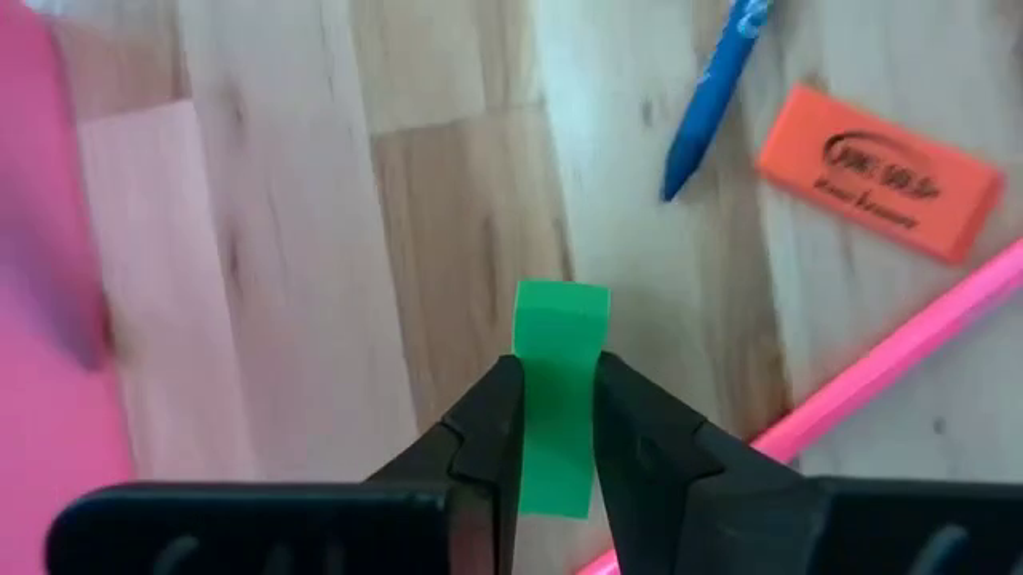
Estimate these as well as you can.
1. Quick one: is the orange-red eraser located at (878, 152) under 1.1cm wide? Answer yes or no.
No
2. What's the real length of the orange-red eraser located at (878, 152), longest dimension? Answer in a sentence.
The longest visible dimension of the orange-red eraser located at (878, 152) is 4.8cm.
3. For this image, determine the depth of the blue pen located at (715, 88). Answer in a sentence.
The camera's distance to the blue pen located at (715, 88) comes out to 11.2cm.
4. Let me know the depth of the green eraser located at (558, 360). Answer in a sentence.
The distance between the lens and the green eraser located at (558, 360) is 9.8cm.
